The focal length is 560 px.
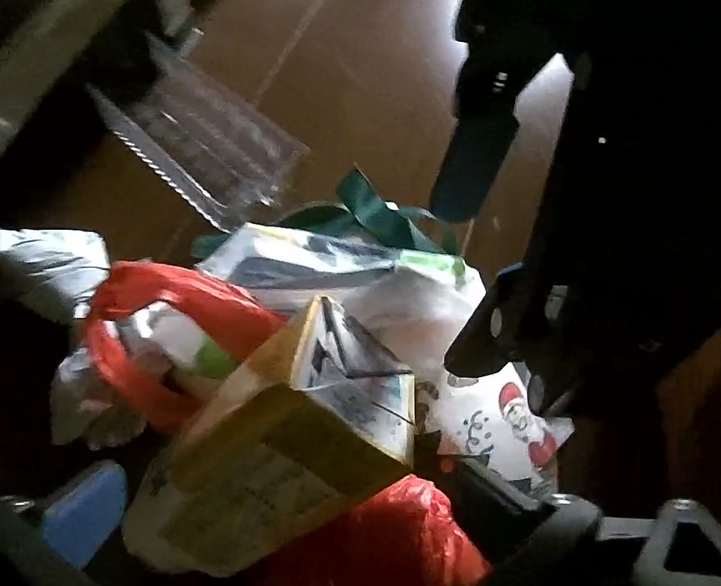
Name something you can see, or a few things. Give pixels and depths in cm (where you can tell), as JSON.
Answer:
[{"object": "yellow carton", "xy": [287, 471]}, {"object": "wooden floor", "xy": [369, 82], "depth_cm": 33.0}]

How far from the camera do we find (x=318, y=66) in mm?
330

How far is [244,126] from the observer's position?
0.295m

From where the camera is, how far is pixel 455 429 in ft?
0.660

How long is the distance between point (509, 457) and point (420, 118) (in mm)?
206

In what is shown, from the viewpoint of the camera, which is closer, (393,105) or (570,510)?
(570,510)

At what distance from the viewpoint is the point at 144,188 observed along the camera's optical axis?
0.899 ft

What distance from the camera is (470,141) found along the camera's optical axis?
15.3cm

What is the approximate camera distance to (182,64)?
30.3 centimetres

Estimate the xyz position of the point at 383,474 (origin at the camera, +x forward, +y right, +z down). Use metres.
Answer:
(0.134, 0.006, 0.045)

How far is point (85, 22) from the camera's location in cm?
23.0

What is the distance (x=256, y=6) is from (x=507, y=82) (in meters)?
0.279

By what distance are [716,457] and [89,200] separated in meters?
0.347

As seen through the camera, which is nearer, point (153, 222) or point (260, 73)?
point (153, 222)

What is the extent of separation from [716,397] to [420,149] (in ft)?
0.684

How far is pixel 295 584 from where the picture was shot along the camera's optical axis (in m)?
0.164

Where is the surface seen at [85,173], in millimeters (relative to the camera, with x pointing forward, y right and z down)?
(272, -145, -67)

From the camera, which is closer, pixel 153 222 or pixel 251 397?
pixel 251 397
